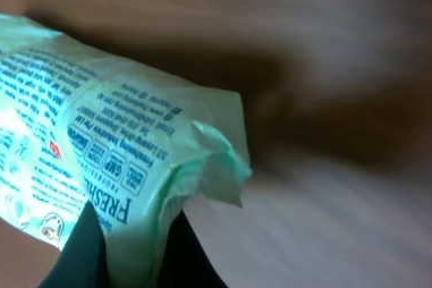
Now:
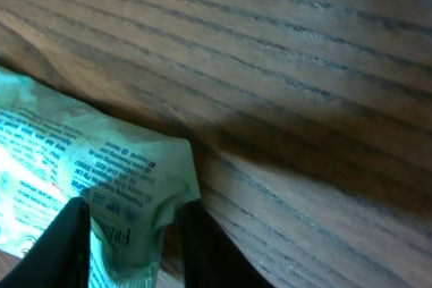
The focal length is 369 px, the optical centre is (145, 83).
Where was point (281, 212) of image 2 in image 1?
[421, 262]
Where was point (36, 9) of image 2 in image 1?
hidden
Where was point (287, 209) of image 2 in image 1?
[428, 257]
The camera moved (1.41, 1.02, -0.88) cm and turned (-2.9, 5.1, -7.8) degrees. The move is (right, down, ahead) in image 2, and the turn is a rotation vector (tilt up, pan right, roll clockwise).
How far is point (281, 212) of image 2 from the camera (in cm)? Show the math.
Match in image 1: (421, 262)
Lens distortion: small
With the camera's turn undone = (421, 262) rotated by (2.9, -5.1, 7.8) degrees = (344, 261)
Shift in x = 344 - 281 = 63 px
Pixels from centre = 344 - 145 = 199 px
Depth = (focal length × move right - pixels from centre × move ahead) / shift = (369 × 1.41 - 199 × (-0.88)) / 63 = (520.29 - (-175.12)) / 63 = 695.41 / 63 = 11.0 cm
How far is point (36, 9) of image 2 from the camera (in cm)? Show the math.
Match in image 1: hidden, so can't triangulate
Depth ≈ 14.1 cm
